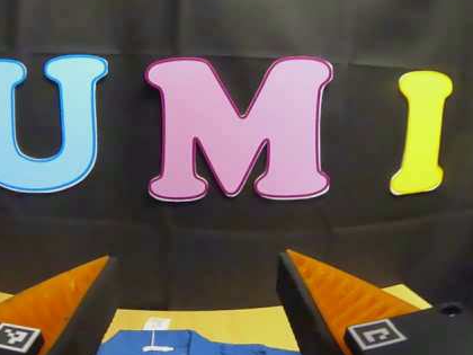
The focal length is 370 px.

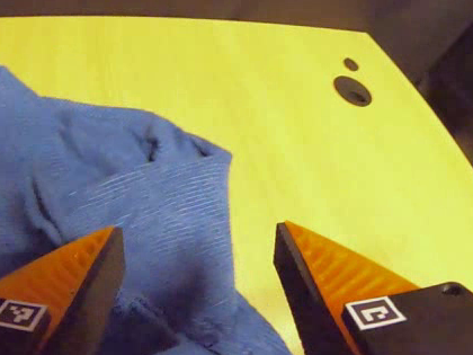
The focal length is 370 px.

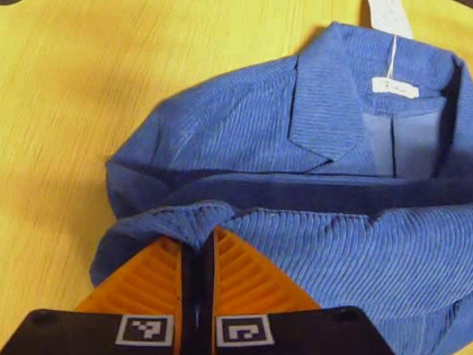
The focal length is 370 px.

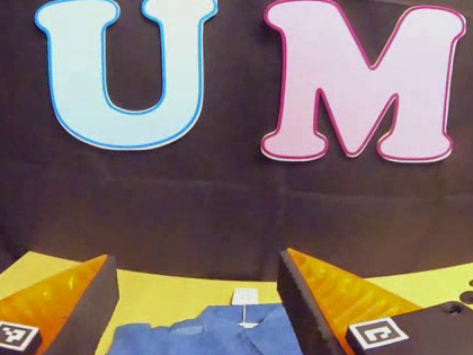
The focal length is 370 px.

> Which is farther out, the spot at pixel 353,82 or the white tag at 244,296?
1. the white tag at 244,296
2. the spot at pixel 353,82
1. the white tag at 244,296
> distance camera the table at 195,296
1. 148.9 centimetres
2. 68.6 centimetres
2. 68.6 centimetres
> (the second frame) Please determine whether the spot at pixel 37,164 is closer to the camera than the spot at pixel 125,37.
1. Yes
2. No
1. Yes
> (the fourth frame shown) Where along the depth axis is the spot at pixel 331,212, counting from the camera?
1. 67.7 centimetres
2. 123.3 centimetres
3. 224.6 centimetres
1. 67.7 centimetres
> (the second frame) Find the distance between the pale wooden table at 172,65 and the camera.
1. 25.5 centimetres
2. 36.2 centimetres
2. 36.2 centimetres
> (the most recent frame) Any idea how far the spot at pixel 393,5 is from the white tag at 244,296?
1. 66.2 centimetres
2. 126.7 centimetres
1. 66.2 centimetres
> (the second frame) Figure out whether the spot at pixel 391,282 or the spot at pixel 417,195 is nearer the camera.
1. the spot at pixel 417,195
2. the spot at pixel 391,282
2. the spot at pixel 391,282
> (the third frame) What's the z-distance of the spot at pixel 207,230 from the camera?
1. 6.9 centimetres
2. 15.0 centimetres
2. 15.0 centimetres
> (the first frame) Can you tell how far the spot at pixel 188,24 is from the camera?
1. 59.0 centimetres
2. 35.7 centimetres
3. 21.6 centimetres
1. 59.0 centimetres
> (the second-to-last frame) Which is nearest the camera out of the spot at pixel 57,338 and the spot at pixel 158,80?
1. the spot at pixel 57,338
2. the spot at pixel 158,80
1. the spot at pixel 57,338
